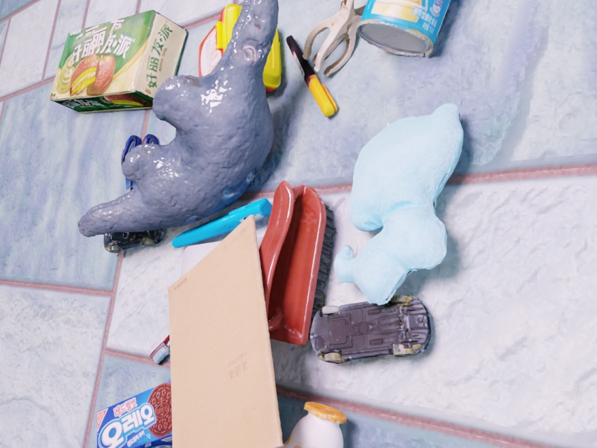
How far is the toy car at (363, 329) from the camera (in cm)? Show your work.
Opposite edges: (309, 337), (430, 322)
Actual span across the view ≈ 10.1 cm
Apparent span = √((430 - 309)² + (337 - 322)²) = 122 px
Focal length ≈ 620 px
Distance = focal length · actual span / apparent span = 620 · 10.1 / 122 = 51.3 cm
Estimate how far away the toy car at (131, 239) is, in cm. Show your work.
Opposite edges: (103, 241), (164, 237)
Actual span across the view ≈ 7.7 cm
Apparent span = √((164 - 103)² + (241 - 237)²) = 61 px
Distance = focal length · actual span / apparent span = 620 · 7.7 / 61 = 78.3 cm
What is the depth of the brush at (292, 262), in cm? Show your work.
Opposite edges: (308, 186), (282, 341)
Actual span across the view ≈ 14.4 cm
Apparent span = √((308 - 282)² + (341 - 186)²) = 157 px
Distance = focal length · actual span / apparent span = 620 · 14.4 / 157 = 56.9 cm
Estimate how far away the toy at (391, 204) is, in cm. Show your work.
Opposite edges: (423, 115), (382, 304)
Actual span across the view ≈ 16.1 cm
Apparent span = √((423 - 382)² + (304 - 115)²) = 193 px
Distance = focal length · actual span / apparent span = 620 · 16.1 / 193 = 51.7 cm
